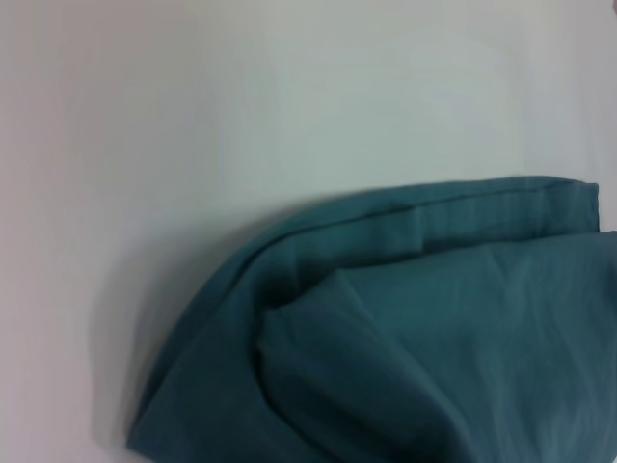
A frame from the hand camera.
- I want to know how far point (368, 46) is from the camera. Report lengths in centimetres. No need to be exact. Number only.
= 28
- Tell me the depth offset from point (324, 95) to point (596, 147). Report lengths in centimetres. No need to be exact. Number only.
= 34
- Estimate the camera's range to point (609, 95). Report lengths in centimetres. No need to be exact. Number only.
= 66
- Please report the distance between the lens and point (357, 89). Report lengths in centimetres. No need to be exact. Number only.
= 27
- is the camera less than 10 cm away from point (335, 56)
Answer yes or no.
= No.
- In this picture, how far from the camera is point (400, 46)? Report lengths in centimetres. No need to be exact. Number only.
= 30
